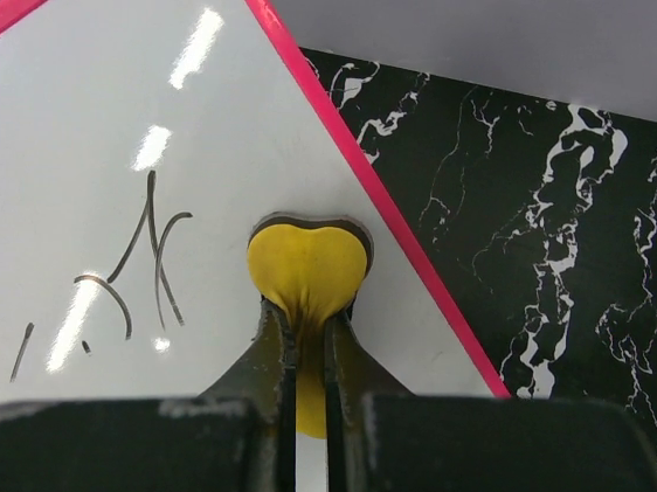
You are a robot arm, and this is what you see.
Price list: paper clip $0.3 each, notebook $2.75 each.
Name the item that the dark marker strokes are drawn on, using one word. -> Whiteboard
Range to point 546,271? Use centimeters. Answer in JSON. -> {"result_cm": 26.8}
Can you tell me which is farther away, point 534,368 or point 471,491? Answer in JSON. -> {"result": "point 534,368"}
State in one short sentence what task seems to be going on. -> The gripper seems to be wiping marker strokes off a whiteboard with an eraser.
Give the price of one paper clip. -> One paper clip costs $0.3.
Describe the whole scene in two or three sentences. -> A dark gripper holds a yellow eraser with a dark base over a glossy whiteboard with a pinkish-red edge. Several dark curved and straight strokes are drawn on the left side of the board, along with bright light reflections. Beyond the board is a black surface with white marble-like veins, and a plain grey area is at the top.
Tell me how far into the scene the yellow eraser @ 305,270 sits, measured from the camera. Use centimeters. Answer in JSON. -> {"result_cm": 12.7}
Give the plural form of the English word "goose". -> Geese
